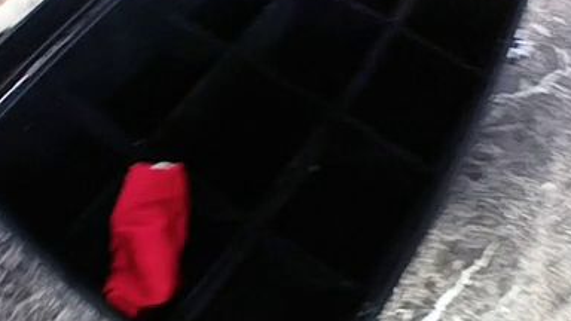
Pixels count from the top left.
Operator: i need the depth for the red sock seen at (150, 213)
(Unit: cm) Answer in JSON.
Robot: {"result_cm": 27.7}
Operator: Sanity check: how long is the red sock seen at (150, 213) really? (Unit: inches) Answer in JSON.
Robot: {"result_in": 3.1}
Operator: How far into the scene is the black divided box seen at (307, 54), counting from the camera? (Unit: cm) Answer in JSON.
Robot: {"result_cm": 34.9}
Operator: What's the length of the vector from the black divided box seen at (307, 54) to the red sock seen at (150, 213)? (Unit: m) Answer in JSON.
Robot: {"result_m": 0.156}
